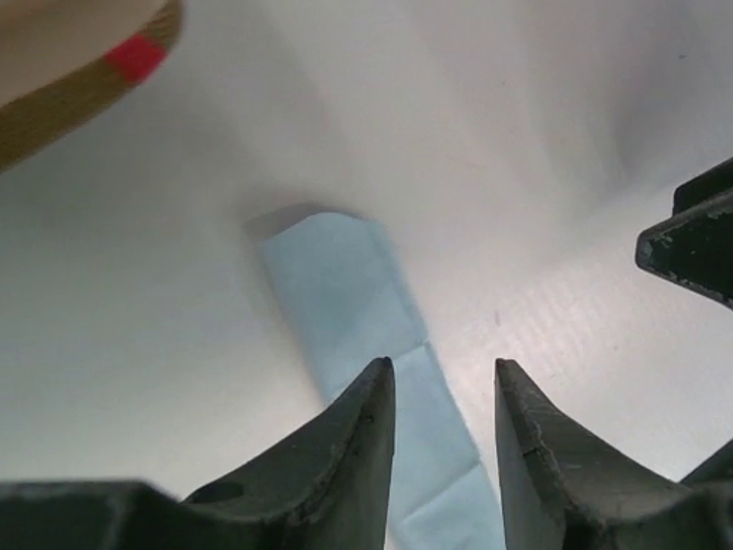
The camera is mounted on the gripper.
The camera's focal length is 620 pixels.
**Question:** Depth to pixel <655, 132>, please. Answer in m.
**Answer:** The camera is 0.205m from pixel <655, 132>.

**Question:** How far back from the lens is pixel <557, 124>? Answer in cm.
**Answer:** Roughly 20.1cm.

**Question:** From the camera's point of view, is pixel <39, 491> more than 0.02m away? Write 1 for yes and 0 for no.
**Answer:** 1

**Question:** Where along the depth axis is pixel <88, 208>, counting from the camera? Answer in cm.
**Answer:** Pixel <88, 208> sits about 18.7cm away.

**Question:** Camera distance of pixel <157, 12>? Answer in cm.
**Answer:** Around 13.9cm.

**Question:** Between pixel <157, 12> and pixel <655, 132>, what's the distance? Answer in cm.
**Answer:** My estimate is 15.7cm.

